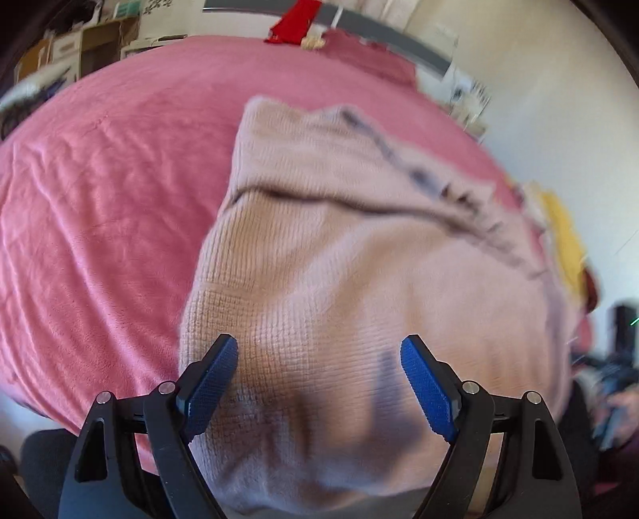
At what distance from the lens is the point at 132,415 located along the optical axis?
0.05m

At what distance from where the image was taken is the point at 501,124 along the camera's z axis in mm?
1120

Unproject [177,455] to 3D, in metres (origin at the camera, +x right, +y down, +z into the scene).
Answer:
(-0.036, 0.047, 0.041)

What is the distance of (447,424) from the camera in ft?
0.20

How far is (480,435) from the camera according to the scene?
0.154 ft

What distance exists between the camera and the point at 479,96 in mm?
1180

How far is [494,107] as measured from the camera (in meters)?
1.11

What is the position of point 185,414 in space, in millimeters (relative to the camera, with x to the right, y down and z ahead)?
(-42, 46, 59)

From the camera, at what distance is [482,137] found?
1.29m

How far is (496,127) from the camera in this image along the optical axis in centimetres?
116.1

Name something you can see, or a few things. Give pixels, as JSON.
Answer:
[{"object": "pale pink knit sweater", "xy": [340, 260]}, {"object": "pink bed cover", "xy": [100, 179]}]

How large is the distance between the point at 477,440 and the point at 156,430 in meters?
0.09
